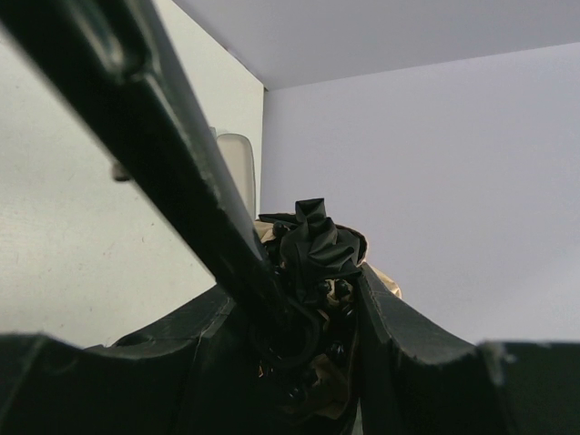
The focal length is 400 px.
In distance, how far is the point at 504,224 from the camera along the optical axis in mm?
709

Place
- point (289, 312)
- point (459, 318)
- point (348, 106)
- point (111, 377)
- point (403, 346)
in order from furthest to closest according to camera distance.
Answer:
1. point (348, 106)
2. point (459, 318)
3. point (289, 312)
4. point (403, 346)
5. point (111, 377)

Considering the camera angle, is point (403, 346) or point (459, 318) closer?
point (403, 346)

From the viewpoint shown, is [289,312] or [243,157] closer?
[289,312]

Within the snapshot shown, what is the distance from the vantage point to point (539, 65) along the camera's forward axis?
0.717 meters

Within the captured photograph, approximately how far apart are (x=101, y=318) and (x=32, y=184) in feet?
0.582

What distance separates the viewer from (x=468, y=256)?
729 mm

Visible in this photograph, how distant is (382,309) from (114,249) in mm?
501

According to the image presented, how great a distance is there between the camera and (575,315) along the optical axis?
2.102 feet

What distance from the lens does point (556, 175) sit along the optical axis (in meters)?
0.682

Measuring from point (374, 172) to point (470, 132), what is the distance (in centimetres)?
20.6

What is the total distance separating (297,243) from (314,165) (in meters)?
0.780

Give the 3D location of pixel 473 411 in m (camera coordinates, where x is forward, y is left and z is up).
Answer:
(0.034, -0.017, -0.018)

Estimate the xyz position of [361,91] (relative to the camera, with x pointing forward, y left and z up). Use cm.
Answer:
(86.5, -16.1, 27.9)

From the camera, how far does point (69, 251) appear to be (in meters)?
0.472

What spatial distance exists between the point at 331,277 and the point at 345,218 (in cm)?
73.3

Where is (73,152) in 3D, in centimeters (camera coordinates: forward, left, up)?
(48.1, 25.2, 7.6)

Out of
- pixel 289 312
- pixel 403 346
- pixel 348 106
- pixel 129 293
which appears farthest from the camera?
pixel 348 106

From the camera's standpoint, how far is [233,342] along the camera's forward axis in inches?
3.61

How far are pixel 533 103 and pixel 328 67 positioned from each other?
1.368ft

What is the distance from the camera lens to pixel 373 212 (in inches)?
32.26

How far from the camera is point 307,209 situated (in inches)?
5.17

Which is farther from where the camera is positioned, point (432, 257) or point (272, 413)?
point (432, 257)
